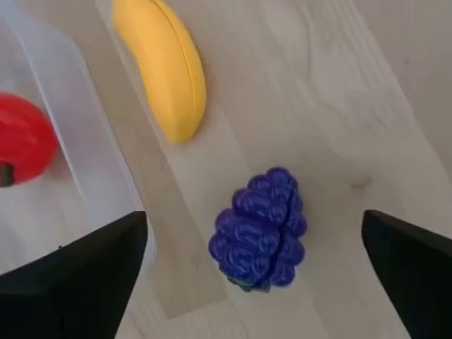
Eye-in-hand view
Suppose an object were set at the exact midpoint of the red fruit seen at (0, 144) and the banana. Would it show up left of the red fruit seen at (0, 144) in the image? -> No.
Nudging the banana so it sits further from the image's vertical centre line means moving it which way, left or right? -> Left.
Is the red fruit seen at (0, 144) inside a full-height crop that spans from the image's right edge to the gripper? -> No.
